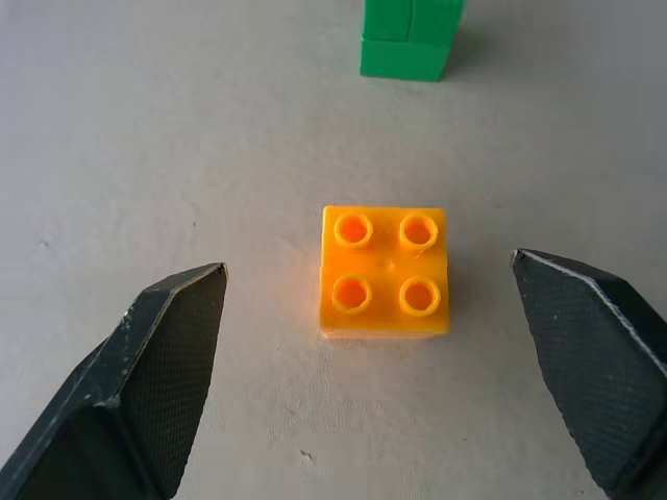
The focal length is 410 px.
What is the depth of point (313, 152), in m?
0.143
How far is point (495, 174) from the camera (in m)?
0.141
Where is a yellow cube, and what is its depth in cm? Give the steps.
Location: (383, 271)
Edge pixels: (321, 272), (446, 272)
Size in pixels = 446 - 321 = 125 px
Real size ≈ 3.1 cm
Depth = focal length × real size / size in pixels = 410 × 3.1 / 125 = 10.2 cm
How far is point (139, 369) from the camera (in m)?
0.061
